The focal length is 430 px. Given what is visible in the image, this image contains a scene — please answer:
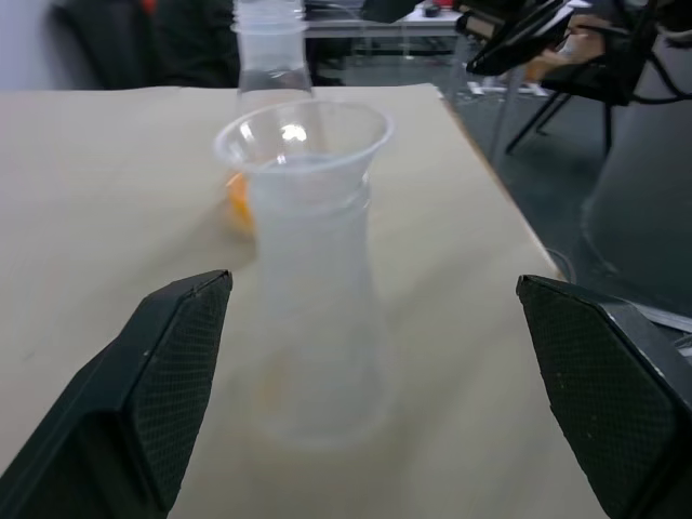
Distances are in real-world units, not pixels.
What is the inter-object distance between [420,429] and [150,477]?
0.510 ft

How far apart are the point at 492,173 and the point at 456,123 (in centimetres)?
12.8

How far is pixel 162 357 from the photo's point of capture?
65 mm

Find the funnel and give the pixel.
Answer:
[302, 135]

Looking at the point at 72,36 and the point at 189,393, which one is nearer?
the point at 189,393

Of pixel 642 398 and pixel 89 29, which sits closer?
pixel 642 398

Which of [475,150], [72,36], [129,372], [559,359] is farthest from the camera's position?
[72,36]

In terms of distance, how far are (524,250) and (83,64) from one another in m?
0.99

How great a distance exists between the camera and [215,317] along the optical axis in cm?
9.0

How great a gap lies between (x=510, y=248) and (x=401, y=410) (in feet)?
0.56

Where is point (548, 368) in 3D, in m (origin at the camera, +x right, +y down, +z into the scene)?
(0.043, 0.022, 0.089)

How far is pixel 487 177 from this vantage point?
16.17 inches

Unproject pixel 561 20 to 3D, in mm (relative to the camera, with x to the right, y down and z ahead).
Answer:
(120, -134, 231)

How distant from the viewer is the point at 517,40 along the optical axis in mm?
225

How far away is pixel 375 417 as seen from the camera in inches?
7.92

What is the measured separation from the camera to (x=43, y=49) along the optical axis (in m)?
0.82

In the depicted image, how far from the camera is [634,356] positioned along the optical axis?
0.209 feet

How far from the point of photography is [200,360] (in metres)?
0.08
